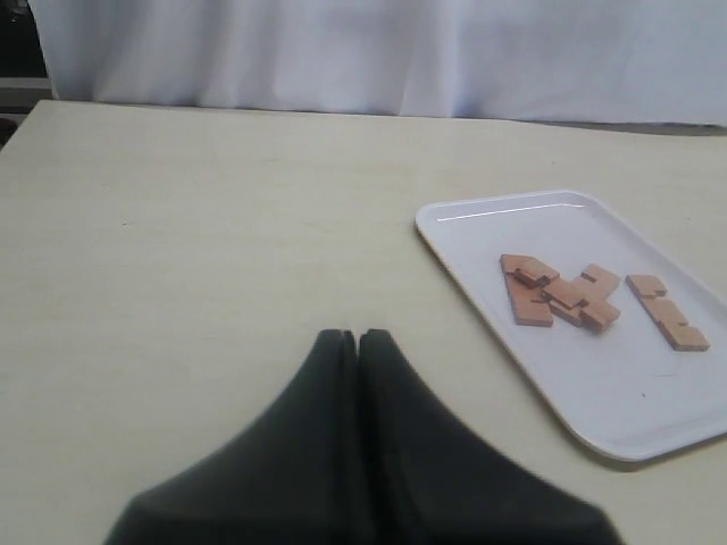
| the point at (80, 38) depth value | 0.587 metres |
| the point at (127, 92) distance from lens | 0.625 metres |
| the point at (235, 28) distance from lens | 0.590 metres |
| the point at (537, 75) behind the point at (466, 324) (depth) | 0.284 metres |
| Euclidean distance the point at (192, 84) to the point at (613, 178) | 0.473 metres |
